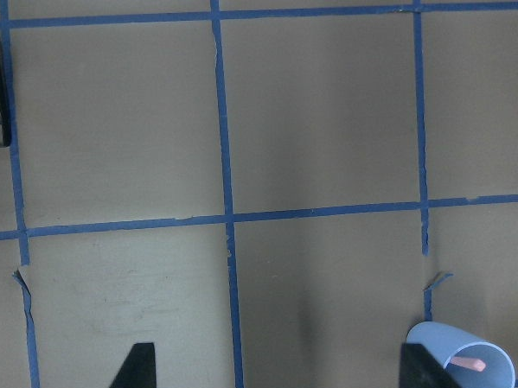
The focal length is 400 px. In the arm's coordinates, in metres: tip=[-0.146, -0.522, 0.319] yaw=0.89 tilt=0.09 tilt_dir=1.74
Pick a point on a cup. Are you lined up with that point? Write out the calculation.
Cup: at (462, 364)
Where the gripper would land: (238, 246)
Error right in the picture ≈ 0.239 m
Error up in the picture ≈ -0.125 m
Picture right, in the arm's axes = (cos(yaw), sin(yaw)) = (cos(0.89), sin(0.89)) = (0.629, 0.777)
Picture up, in the arm's axes = (-sin(yaw), cos(yaw)) = (-0.777, 0.629)
Move = error right × picture right + error up × picture up = 0.239 × (0.629, 0.777) + (-0.125) × (-0.777, 0.629) = (0.247, 0.107) m
Goal = tip + move = (-0.146, -0.522) + (0.247, 0.107) = (0.101, -0.415) m
Length of the move = √(0.247² + 0.107²) = 0.269 m
Lined up (within 0.02 m)? 0.269 ≥ 0.02, so no
